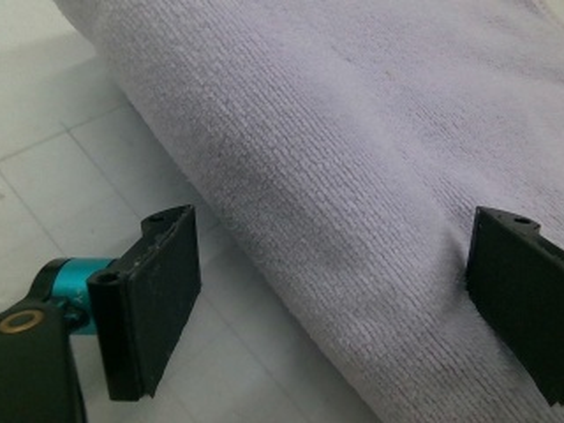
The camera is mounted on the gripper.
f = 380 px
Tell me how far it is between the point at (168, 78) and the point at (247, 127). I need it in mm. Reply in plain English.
21 mm or so.
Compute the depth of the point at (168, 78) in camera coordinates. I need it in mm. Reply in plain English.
I'd say 83 mm.
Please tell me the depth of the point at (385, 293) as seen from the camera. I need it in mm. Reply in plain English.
79 mm.
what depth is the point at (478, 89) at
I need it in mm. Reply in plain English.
It's about 124 mm away.
